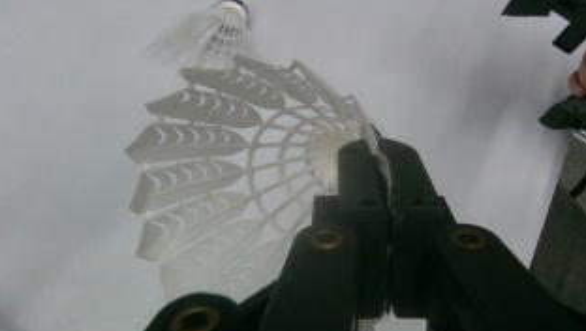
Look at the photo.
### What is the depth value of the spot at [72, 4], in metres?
0.346 m

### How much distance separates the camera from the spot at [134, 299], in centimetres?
27.0 cm

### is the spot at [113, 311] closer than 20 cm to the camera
no

